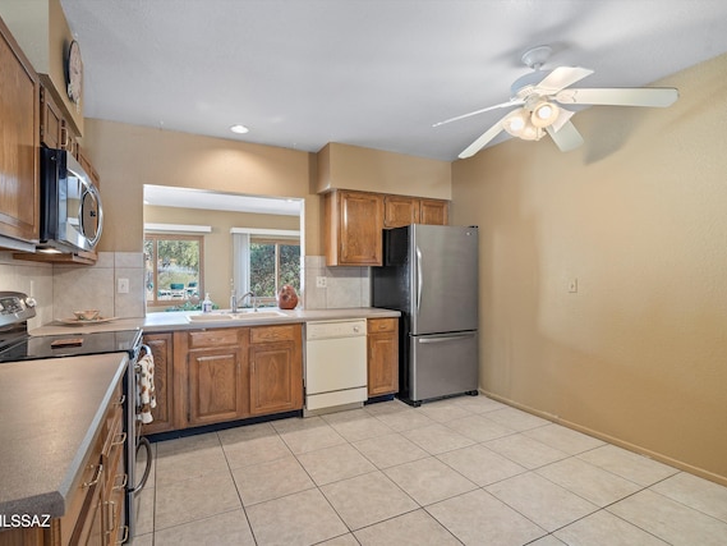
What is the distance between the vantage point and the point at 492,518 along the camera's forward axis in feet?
6.17

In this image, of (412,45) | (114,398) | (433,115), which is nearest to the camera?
(114,398)

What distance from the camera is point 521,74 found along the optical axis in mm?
2384

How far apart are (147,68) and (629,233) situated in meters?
3.34

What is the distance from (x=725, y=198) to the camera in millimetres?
2223

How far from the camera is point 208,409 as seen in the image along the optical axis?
2.75 m

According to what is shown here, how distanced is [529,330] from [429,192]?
1.74 m

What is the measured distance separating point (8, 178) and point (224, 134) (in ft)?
7.43

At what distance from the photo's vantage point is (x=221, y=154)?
332cm

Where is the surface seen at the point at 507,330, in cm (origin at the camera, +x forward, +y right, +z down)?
(353, 135, 54)

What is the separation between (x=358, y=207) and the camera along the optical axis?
3.69 m

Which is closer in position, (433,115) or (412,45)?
(412,45)

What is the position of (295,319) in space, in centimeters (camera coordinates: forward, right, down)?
(307, -57, 39)

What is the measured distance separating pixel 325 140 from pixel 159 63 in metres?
1.55

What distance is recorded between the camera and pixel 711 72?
2.28 m

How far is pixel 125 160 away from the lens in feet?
9.68

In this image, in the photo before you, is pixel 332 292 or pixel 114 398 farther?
pixel 332 292

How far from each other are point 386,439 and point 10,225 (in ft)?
8.17

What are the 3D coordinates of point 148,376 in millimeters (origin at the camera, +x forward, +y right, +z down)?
(2040, -1221, 587)

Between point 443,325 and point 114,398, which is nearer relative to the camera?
point 114,398

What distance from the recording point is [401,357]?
3598 mm

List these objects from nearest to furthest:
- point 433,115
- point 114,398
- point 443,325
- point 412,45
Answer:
point 114,398 → point 412,45 → point 433,115 → point 443,325

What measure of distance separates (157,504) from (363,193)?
292 cm
